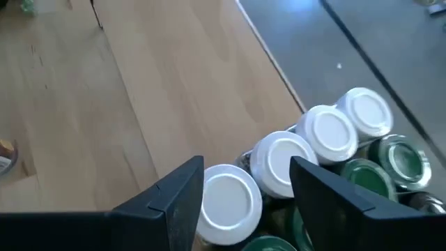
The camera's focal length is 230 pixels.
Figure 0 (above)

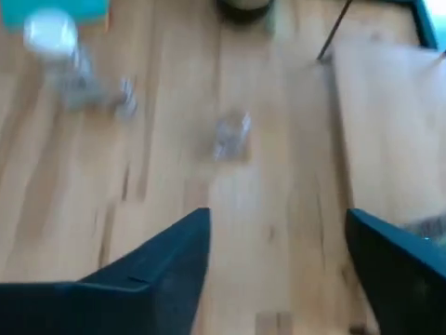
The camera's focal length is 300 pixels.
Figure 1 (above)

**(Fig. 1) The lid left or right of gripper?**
left

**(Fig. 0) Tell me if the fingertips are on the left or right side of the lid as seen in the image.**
left

